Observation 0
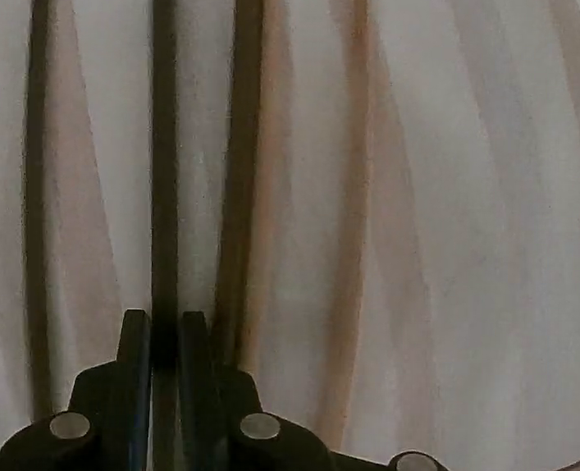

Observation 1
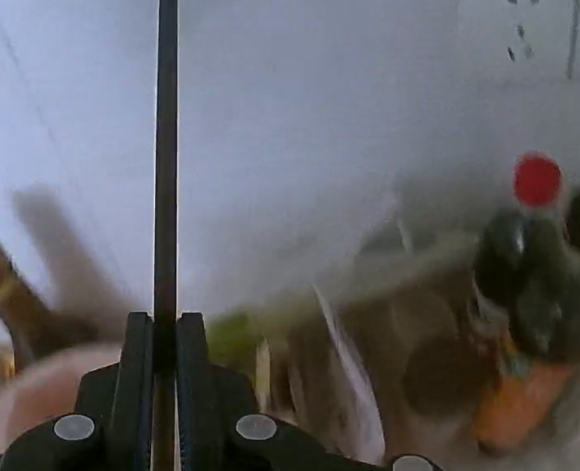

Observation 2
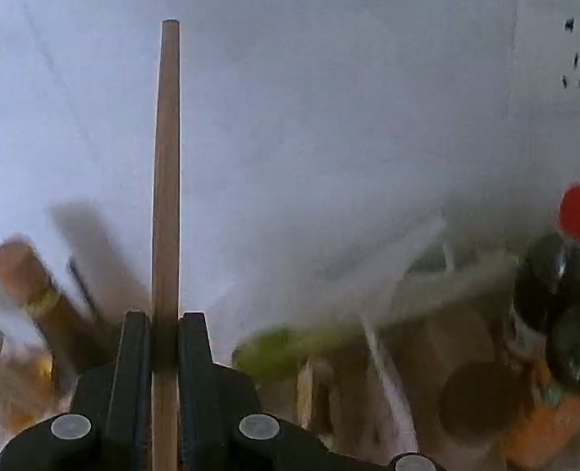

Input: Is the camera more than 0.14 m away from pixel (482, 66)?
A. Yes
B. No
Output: A
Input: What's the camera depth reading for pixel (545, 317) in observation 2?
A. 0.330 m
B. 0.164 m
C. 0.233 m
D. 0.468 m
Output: A
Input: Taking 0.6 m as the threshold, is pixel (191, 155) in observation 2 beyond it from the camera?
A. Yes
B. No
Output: B
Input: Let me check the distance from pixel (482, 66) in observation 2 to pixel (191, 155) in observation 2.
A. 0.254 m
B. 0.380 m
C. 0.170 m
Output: C
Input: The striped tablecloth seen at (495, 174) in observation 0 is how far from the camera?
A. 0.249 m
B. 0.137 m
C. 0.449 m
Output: B
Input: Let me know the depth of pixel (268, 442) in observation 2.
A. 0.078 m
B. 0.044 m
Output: A
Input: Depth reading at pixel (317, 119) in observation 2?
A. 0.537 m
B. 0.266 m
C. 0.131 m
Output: B
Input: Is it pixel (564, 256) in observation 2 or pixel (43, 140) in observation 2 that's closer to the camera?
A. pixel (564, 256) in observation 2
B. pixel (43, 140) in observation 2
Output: B
